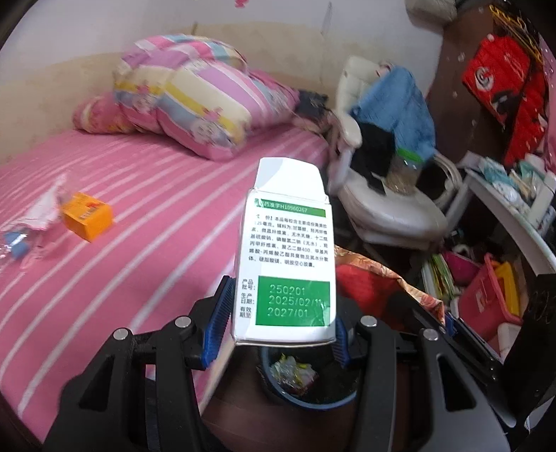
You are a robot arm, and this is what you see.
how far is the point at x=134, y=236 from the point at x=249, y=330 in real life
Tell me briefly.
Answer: Roughly 36.1 cm.
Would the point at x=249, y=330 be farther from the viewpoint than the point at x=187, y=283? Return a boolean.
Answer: false
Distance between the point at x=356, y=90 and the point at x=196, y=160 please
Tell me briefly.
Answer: About 90.3 cm.
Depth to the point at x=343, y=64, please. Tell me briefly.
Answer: Around 126.0 cm.
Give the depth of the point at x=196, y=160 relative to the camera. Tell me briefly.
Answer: Roughly 63.3 cm from the viewpoint.
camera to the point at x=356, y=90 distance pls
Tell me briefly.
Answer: Close to 94.8 cm.
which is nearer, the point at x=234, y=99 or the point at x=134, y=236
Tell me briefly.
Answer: Looks like the point at x=134, y=236.
